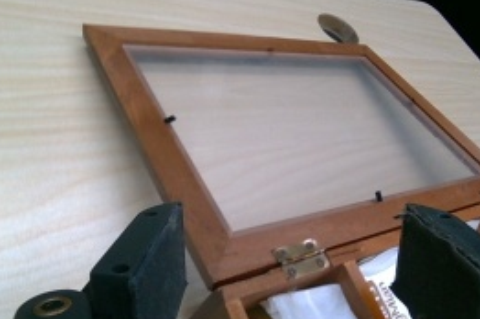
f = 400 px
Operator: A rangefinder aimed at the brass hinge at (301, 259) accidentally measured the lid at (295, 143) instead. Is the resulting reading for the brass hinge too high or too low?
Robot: too high
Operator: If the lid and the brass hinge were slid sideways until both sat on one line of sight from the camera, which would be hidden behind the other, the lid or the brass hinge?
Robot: the lid
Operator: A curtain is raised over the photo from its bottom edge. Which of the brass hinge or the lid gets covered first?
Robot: the brass hinge
